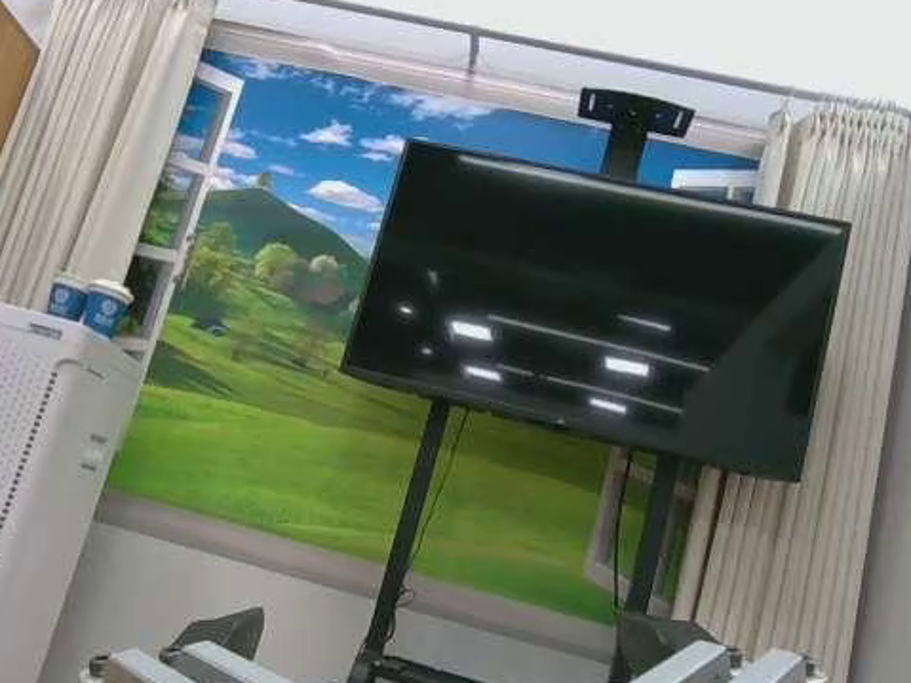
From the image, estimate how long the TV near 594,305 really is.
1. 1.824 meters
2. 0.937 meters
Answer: 2
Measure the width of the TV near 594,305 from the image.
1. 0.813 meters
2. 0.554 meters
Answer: 2
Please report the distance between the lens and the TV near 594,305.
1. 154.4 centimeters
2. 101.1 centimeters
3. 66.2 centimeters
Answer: 1
